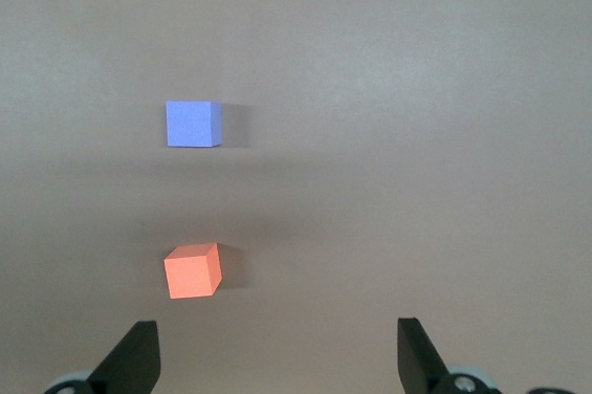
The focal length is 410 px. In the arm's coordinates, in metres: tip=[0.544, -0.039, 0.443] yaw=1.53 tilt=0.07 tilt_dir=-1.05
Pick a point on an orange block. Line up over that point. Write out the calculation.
Orange block: pixel (192, 265)
Spot straight below the gripper: (312, 173)
Error right in the image ~ -0.170 m
Error up in the image ~ -0.123 m
Image right, in the arm's axes = (cos(yaw), sin(yaw)) = (cos(1.53), sin(1.53)) = (0.041, 0.999)
Image up, in the arm's axes = (-sin(yaw), cos(yaw)) = (-0.999, 0.041)
Move = error right * image right + error up * image up = -0.170 * (0.041, 0.999) + (-0.123) * (-0.999, 0.041) = (0.116, -0.175) m
New position = tip + move = (0.544, -0.039) + (0.116, -0.175) = (0.660, -0.214) m
Length of the move = sqrt(0.116**2 + (-0.175)**2) = 0.210 m
Already lined up (within 0.02 m)? 0.210 >= 0.02, so no
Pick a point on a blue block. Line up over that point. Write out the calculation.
Blue block: pixel (194, 122)
Spot straight below the gripper: (312, 173)
Error right in the image ~ -0.152 m
Error up in the image ~ 0.079 m
Image right, in the arm's axes = (cos(yaw), sin(yaw)) = (cos(1.53), sin(1.53)) = (0.041, 0.999)
Image up, in the arm's axes = (-sin(yaw), cos(yaw)) = (-0.999, 0.041)
Move = error right * image right + error up * image up = -0.152 * (0.041, 0.999) + 0.079 * (-0.999, 0.041) = (-0.085, -0.149) m
New position = tip + move = (0.544, -0.039) + (-0.085, -0.149) = (0.459, -0.188) m
Length of the move = sqrt((-0.085)**2 + (-0.149)**2) = 0.172 m
Already lined up (within 0.02 m)? 0.172 >= 0.02, so no
